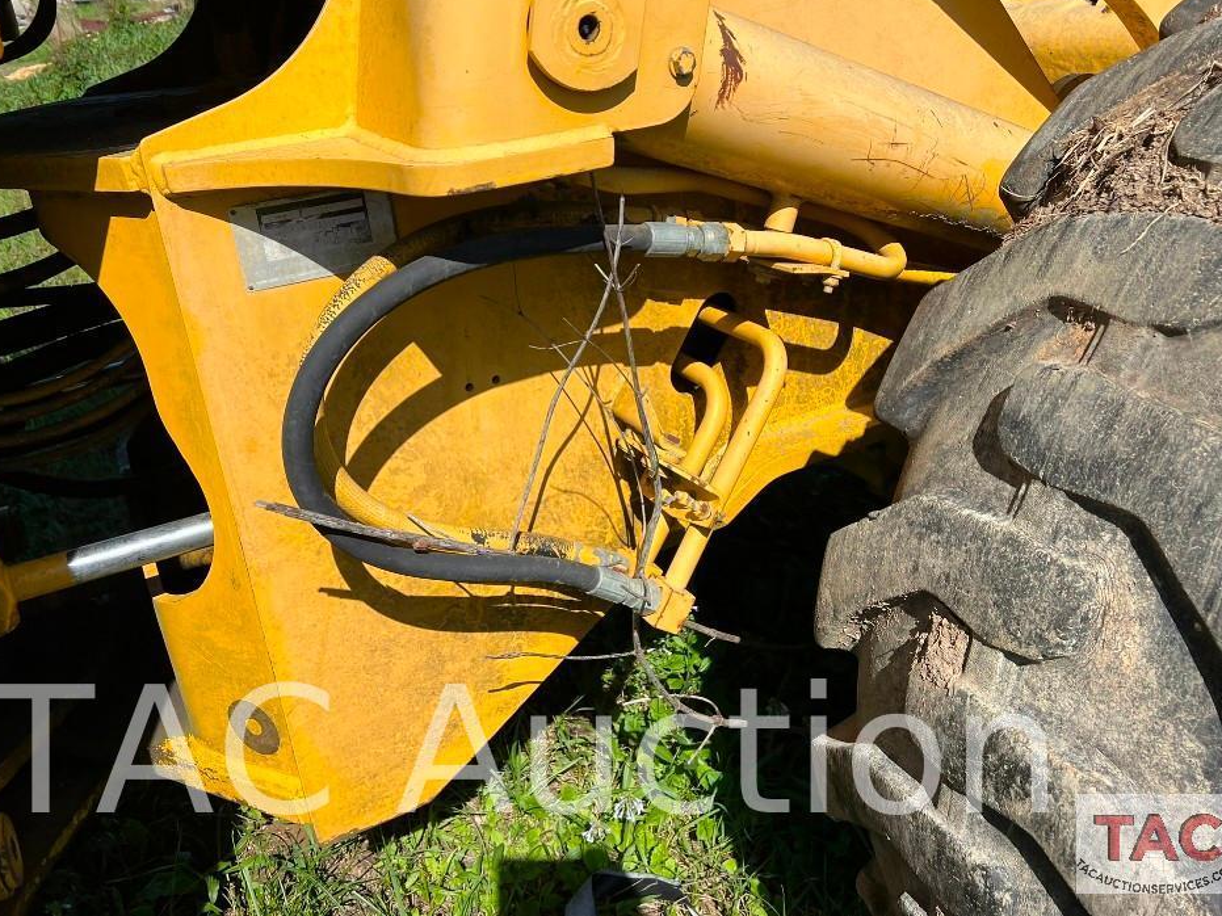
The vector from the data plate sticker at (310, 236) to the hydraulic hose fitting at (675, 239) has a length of 1.3ft.
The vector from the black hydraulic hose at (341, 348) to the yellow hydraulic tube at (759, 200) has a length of 1.8ft.
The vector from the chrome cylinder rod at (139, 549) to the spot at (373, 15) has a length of 2.3ft.
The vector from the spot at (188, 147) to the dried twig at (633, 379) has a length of 1.9ft.
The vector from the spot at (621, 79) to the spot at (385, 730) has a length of 2.7ft.
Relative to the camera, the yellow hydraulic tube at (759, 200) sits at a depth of 6.5ft.
